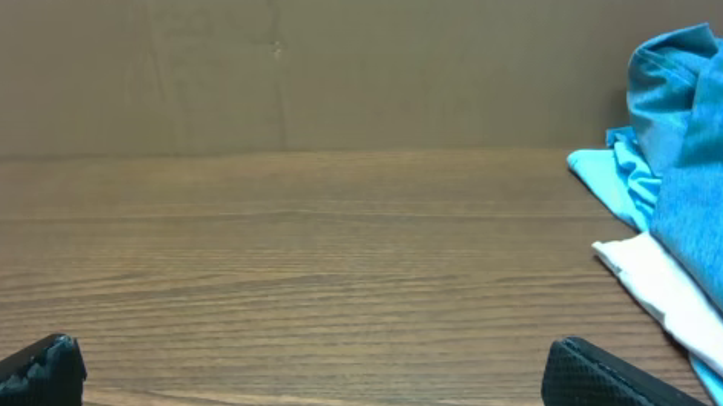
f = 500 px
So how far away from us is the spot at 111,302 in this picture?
Roughly 15.1 in.
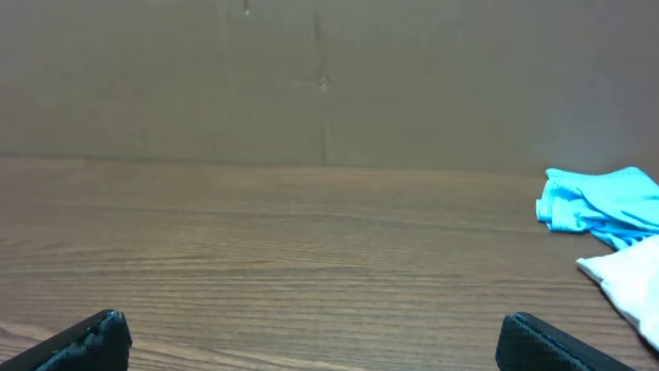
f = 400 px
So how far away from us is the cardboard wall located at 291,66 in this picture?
Roughly 22.8 in.
